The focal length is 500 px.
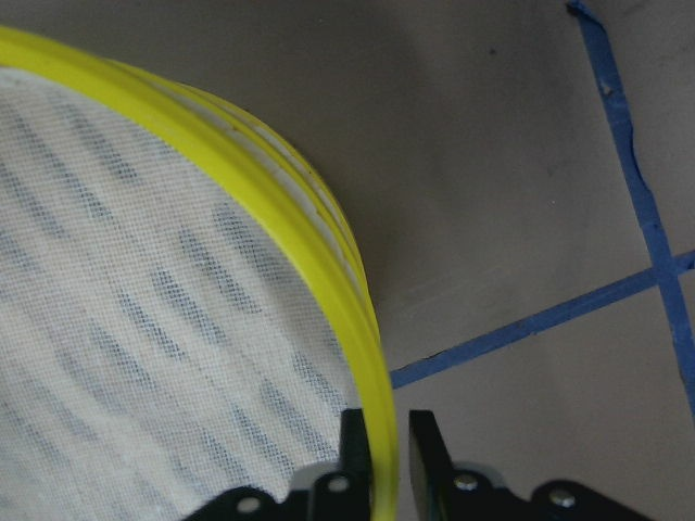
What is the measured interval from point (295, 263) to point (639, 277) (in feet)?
0.644

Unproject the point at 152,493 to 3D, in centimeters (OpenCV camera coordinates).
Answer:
(-7.7, 9.1, 19.8)

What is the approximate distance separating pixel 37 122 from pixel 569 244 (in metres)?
0.221

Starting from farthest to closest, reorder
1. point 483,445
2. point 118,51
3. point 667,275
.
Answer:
point 483,445
point 667,275
point 118,51

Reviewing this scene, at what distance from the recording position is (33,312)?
186 millimetres

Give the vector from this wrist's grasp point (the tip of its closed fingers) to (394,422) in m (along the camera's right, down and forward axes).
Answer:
(0.000, -0.016, -0.030)

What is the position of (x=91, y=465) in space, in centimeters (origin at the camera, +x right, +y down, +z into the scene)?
(-10.1, 8.0, 19.8)

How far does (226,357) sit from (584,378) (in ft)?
0.588

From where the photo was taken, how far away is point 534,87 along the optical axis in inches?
8.65

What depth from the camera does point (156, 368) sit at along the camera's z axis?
0.192 m

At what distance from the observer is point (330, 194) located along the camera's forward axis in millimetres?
224

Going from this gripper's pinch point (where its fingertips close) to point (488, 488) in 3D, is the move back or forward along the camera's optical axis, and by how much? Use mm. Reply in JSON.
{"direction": "back", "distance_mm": 49}

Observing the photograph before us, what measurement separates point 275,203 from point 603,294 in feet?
0.630

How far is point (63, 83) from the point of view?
10.7 cm

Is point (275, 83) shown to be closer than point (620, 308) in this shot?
Yes

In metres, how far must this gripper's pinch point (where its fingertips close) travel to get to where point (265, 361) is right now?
0.055

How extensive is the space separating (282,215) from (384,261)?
12.7cm

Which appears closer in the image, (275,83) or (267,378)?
(267,378)

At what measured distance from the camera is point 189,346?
0.621 ft

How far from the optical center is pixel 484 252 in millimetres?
238

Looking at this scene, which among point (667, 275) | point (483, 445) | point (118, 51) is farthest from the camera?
point (483, 445)

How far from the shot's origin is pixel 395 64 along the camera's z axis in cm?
21.6

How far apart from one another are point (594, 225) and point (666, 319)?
63 millimetres

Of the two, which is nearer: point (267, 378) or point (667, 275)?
point (267, 378)

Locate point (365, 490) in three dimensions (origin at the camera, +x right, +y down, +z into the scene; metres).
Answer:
(0.004, 0.051, 0.113)

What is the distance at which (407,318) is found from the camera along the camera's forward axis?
245 millimetres

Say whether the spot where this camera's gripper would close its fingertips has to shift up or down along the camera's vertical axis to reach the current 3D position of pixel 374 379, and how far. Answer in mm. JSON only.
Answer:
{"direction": "up", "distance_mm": 28}
